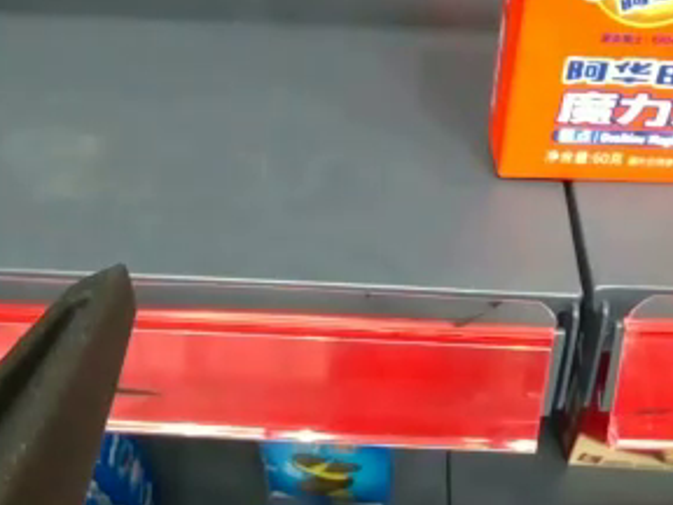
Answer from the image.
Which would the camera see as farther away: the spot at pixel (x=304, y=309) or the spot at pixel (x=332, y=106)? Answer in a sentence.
The spot at pixel (x=332, y=106) is the more distant one.
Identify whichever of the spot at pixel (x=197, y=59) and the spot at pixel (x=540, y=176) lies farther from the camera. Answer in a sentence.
The spot at pixel (x=197, y=59) is further.
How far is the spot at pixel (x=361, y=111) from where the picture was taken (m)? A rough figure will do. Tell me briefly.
About 0.26 m.
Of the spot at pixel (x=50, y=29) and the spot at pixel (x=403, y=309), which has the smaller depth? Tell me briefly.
The spot at pixel (x=403, y=309), by the look of it.
